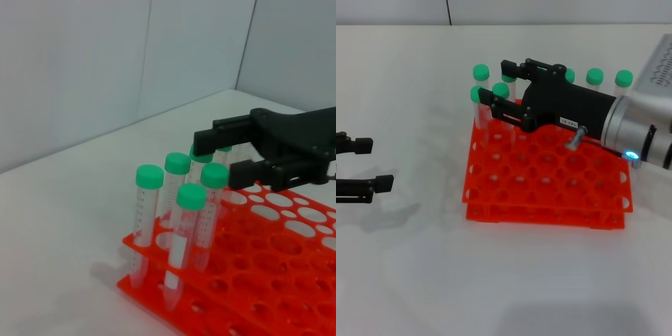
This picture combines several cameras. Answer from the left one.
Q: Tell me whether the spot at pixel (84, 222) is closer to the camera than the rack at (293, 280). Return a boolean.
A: False
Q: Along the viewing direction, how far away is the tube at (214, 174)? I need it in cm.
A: 31.8 cm.
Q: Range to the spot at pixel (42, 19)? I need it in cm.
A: 47.9 cm.
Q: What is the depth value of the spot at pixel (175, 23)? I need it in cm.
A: 69.9 cm.
